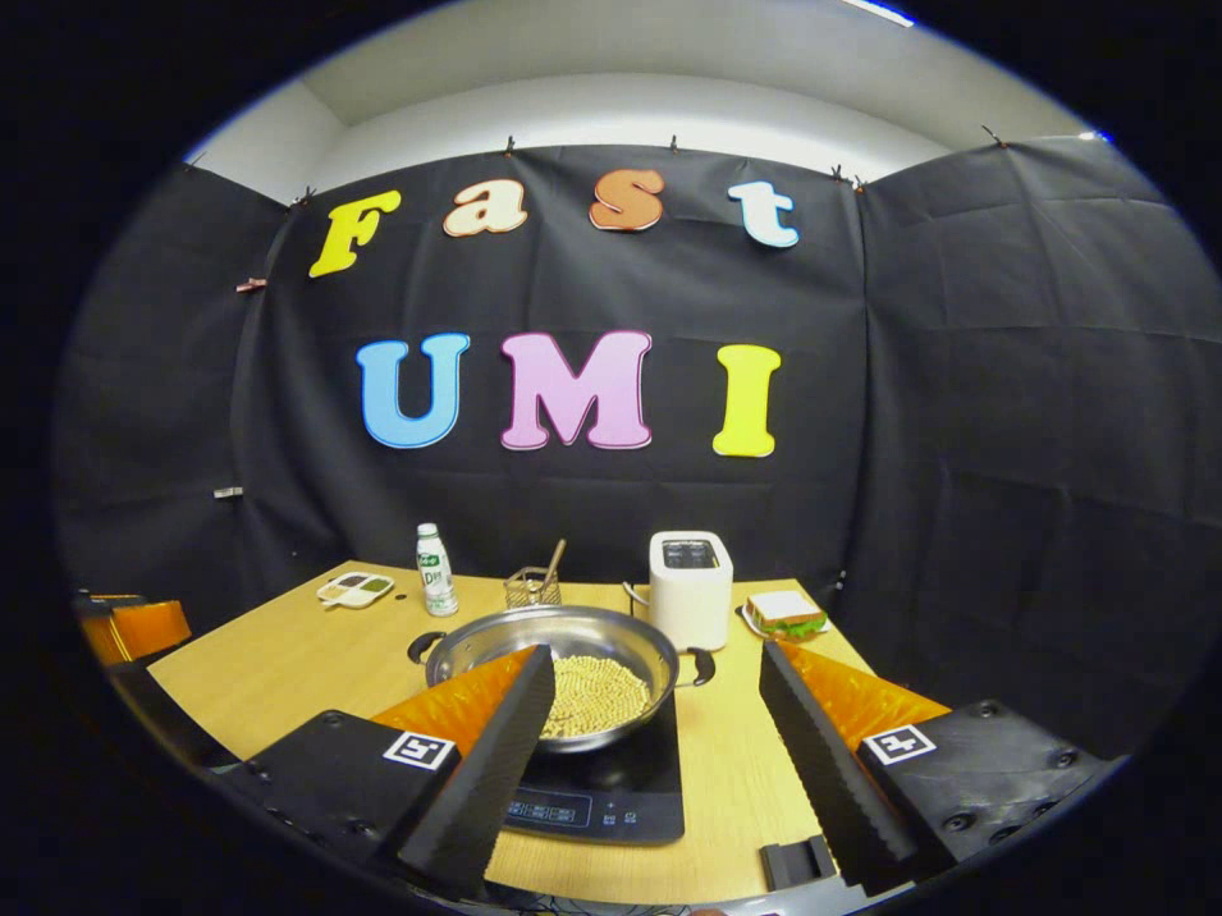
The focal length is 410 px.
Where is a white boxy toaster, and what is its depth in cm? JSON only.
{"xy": [689, 590], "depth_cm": 57.8}
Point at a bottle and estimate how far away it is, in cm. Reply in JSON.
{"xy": [431, 569], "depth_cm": 67.4}
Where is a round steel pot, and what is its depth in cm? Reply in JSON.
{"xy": [605, 637], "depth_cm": 50.7}
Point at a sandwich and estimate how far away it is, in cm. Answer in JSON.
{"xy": [785, 613], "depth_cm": 62.5}
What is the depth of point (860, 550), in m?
1.051
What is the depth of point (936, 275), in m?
0.742
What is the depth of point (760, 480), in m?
1.050
